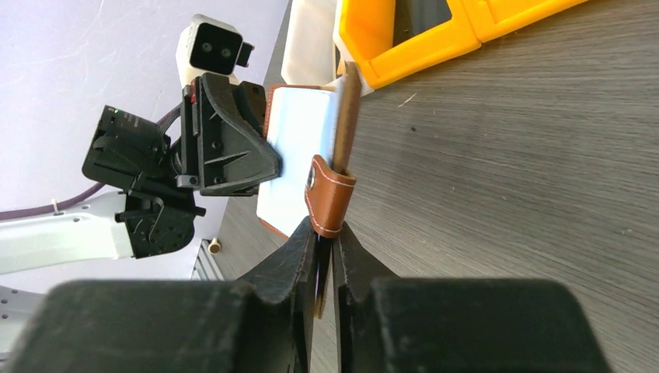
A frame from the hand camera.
pixel of the brown snap strap = (x=329, y=198)
